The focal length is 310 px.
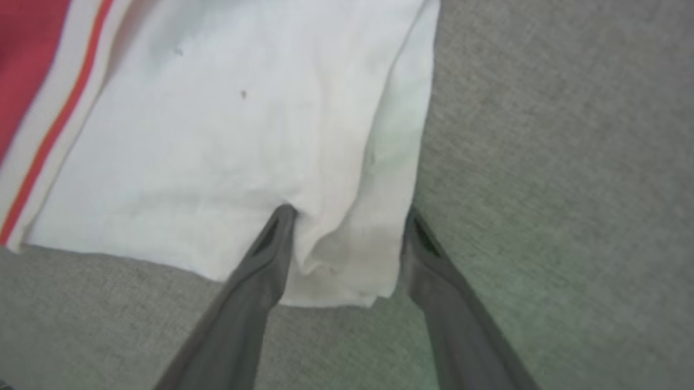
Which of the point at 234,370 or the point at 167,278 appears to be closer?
the point at 234,370

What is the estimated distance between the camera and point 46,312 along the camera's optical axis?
10.5cm

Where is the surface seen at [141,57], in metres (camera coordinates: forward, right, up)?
(0.098, -0.067, 0.045)

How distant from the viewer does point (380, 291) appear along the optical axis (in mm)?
98

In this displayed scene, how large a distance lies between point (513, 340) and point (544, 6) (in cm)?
10.7

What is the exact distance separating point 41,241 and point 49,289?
18 millimetres

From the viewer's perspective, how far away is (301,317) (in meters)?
0.099

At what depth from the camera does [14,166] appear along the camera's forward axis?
0.323 ft

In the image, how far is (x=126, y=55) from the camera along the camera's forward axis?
9.7 cm

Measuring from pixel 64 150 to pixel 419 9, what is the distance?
12.5 cm

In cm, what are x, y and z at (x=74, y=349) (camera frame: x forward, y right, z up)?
(10.6, -10.0, -5.7)

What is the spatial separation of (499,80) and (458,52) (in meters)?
0.016

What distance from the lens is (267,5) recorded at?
0.095m

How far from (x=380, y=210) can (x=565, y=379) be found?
3.26 inches

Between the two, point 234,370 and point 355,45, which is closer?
point 234,370

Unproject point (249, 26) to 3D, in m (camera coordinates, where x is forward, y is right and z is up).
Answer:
(0.097, -0.031, 0.054)

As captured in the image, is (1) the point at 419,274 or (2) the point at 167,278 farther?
(2) the point at 167,278

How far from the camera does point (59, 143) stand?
3.89 inches

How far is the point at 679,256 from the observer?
0.096 m

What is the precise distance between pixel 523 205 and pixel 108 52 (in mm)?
142

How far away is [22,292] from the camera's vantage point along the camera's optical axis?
0.343 feet
